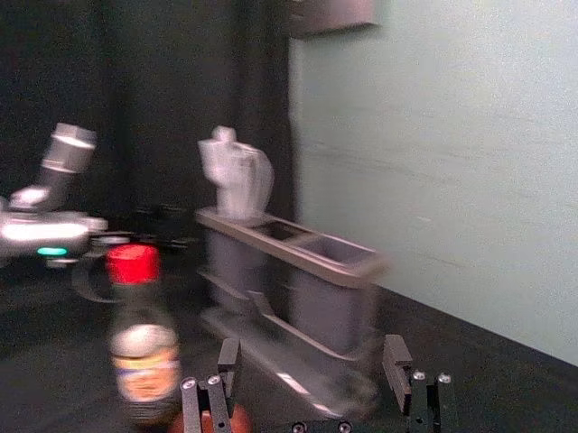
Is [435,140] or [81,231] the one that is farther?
[435,140]

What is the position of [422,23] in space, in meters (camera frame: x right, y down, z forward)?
(0.285, -0.414, 0.752)

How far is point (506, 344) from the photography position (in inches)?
17.93

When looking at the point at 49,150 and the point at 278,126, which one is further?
the point at 278,126

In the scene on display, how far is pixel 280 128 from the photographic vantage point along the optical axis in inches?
40.76

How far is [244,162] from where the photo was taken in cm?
42.4

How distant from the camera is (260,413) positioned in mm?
347

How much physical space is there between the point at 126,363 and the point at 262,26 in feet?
3.007

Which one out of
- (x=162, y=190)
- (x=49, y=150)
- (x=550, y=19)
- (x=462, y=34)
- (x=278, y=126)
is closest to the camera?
(x=550, y=19)

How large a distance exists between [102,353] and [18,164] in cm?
56.0

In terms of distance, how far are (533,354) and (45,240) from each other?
24.67 inches

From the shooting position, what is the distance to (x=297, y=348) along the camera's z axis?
360 millimetres

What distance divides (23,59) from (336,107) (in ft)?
2.316

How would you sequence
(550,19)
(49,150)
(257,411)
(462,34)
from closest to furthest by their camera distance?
(257,411), (550,19), (462,34), (49,150)

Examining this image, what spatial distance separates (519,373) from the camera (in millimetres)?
406

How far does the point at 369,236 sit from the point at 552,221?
40.8 centimetres

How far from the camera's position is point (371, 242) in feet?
3.135

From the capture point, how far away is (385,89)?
2.767ft

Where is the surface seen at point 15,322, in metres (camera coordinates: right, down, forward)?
(-0.372, 0.144, 0.480)

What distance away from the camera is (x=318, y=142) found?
3.350 ft

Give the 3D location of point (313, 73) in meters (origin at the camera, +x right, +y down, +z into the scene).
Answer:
(0.070, -0.400, 0.984)

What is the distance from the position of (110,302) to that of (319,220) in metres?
0.667
